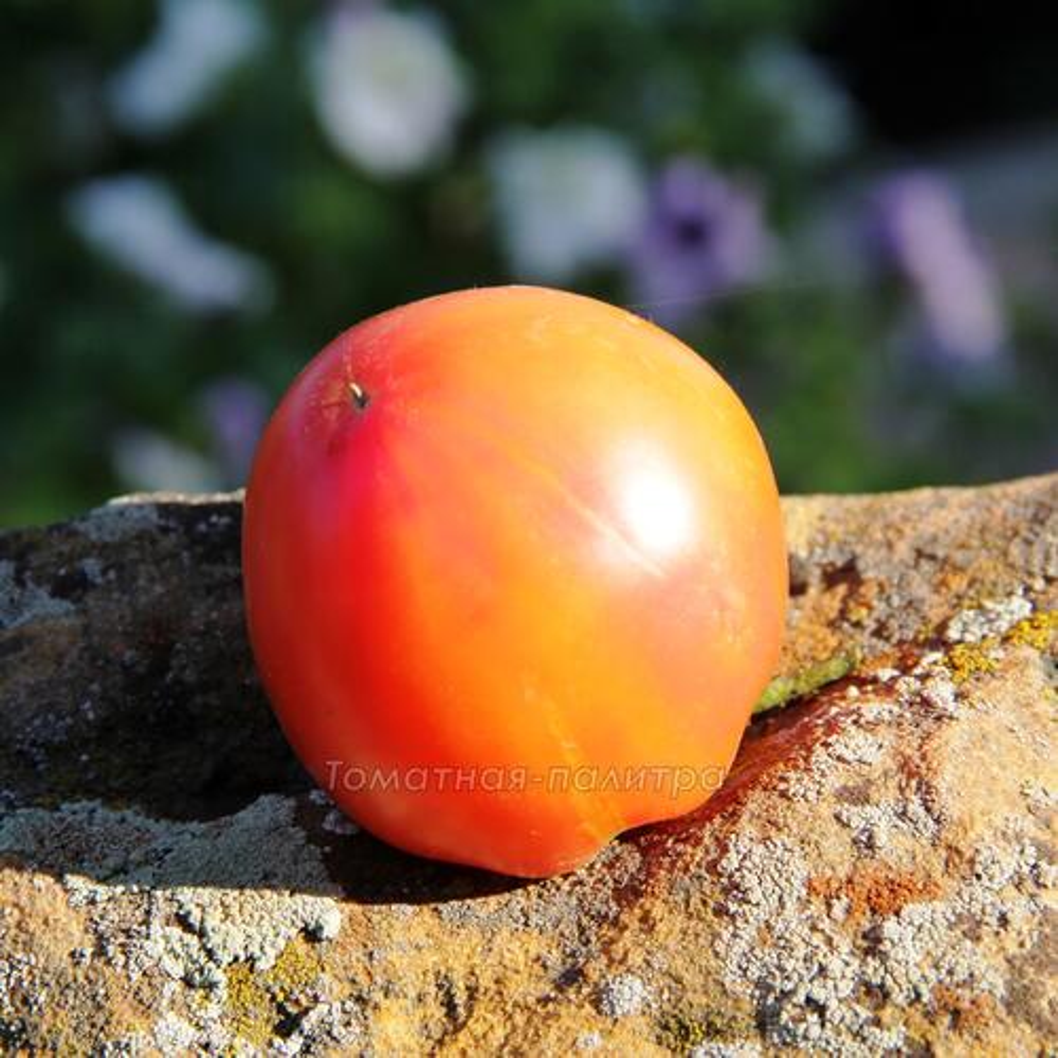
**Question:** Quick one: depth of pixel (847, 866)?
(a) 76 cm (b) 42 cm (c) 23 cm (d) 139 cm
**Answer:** (b) 42 cm

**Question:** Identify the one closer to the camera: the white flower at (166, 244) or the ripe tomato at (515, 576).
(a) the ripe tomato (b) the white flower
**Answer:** (a) the ripe tomato

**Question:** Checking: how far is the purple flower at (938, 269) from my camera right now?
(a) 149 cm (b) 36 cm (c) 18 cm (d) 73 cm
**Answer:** (d) 73 cm

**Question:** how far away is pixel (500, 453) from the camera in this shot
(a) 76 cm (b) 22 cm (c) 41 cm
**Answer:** (c) 41 cm

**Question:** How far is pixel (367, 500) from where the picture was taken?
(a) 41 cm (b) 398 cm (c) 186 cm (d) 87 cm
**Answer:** (a) 41 cm

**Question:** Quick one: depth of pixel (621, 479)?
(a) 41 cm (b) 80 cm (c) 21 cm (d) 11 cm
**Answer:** (a) 41 cm

